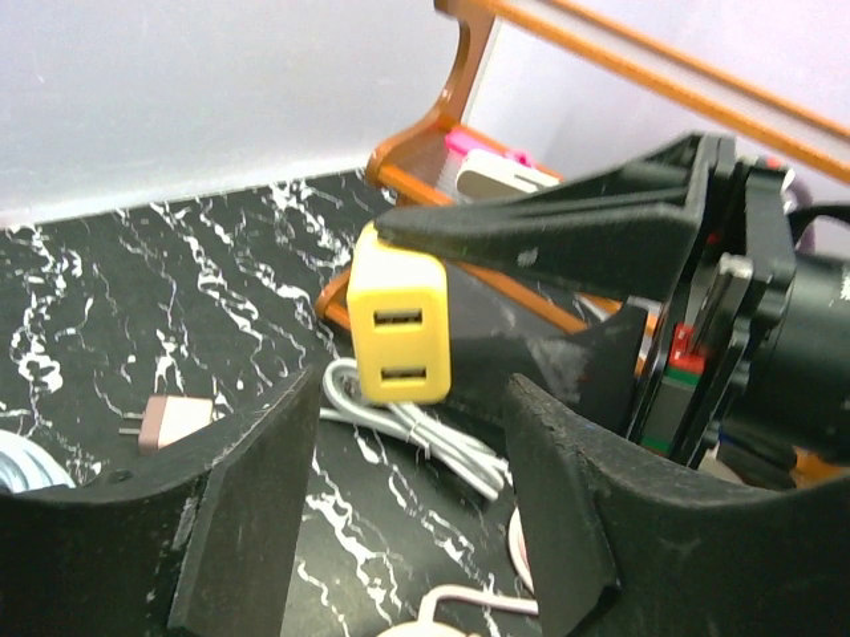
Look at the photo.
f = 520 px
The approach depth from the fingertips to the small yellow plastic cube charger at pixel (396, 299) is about 0.7 cm.
